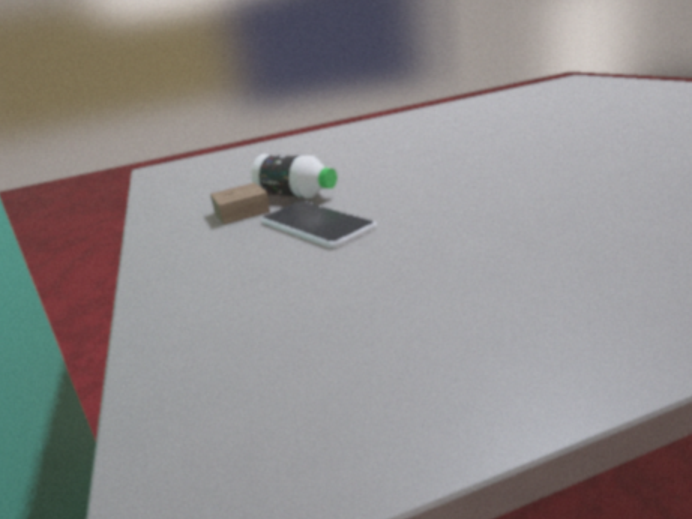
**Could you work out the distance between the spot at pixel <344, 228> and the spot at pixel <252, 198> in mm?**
160 millimeters

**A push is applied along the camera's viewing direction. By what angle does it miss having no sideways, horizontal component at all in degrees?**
64 deg

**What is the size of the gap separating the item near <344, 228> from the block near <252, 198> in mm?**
20 millimeters

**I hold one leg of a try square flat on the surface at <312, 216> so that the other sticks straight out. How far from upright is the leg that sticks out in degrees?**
0 deg

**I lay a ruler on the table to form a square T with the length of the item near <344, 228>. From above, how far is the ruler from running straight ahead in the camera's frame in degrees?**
48 deg

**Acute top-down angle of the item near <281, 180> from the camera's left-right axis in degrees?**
33 deg

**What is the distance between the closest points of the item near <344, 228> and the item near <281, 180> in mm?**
16 millimeters

